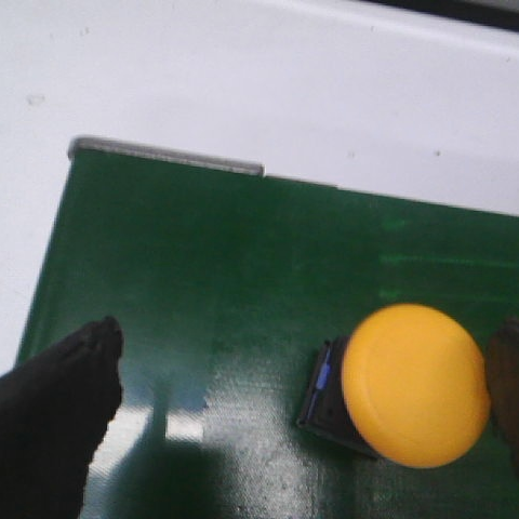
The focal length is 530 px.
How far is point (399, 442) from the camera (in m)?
0.114
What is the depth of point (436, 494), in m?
0.192
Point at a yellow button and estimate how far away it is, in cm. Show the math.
Position in the image: (416, 383)
Edges: (415, 304), (415, 467)
Apparent size = 467 - 304 = 163 px
Real size ~ 3.6 cm
Depth = focal length * real size / apparent size = 530 * 3.6 / 163 = 11.7 cm
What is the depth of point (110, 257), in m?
0.204
